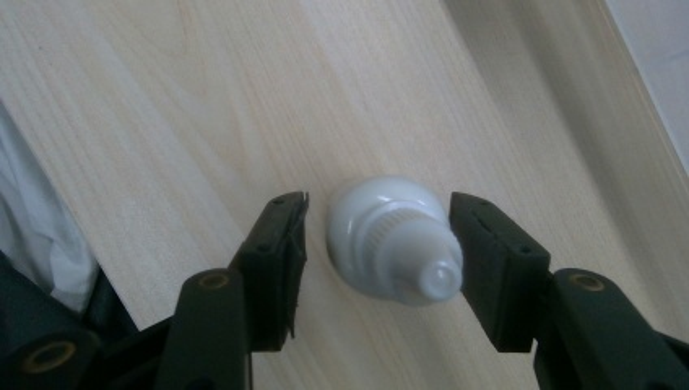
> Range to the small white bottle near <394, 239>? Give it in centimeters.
8.1 centimeters
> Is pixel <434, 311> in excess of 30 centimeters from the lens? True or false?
false
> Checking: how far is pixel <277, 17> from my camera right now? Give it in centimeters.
12.8 centimeters
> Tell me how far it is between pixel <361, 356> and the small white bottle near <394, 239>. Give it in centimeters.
7.9 centimeters
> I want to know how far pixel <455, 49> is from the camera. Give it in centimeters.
13.3 centimeters
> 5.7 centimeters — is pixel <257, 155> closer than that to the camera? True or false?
false
